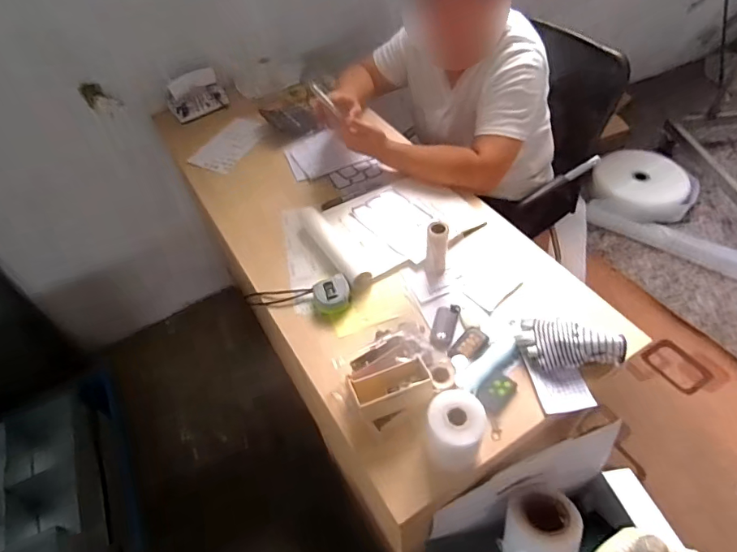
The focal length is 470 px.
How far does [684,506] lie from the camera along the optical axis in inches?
50.37

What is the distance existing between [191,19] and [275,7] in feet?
0.719

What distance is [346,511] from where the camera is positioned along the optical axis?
1.453 m

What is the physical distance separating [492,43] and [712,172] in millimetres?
1507

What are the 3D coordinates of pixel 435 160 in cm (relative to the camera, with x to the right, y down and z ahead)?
(14.0, -24.2, 98.0)

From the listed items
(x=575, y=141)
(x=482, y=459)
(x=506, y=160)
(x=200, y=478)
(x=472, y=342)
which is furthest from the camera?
(x=575, y=141)

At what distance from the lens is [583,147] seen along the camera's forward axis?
2155 millimetres

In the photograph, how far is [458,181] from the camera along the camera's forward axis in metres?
0.984

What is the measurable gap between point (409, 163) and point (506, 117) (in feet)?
0.710

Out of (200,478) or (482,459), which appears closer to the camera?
(482,459)

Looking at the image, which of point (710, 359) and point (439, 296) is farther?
point (710, 359)

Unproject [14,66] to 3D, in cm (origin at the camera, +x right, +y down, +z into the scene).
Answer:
(-82.2, -48.7, 108.4)

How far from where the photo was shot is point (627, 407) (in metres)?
1.417

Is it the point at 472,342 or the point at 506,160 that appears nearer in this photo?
the point at 472,342

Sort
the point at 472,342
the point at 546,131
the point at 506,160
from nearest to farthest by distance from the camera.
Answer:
1. the point at 472,342
2. the point at 506,160
3. the point at 546,131

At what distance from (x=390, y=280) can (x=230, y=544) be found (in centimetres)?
100.7

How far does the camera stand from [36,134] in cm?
117.4

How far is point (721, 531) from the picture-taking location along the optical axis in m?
1.218

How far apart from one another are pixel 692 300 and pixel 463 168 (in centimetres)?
117.2

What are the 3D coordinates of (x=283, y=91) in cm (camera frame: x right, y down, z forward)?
(-21.9, -47.6, 120.5)

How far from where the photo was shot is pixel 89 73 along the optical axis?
113.8 centimetres

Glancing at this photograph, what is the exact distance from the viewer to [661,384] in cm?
143.3

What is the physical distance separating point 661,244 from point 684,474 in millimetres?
898
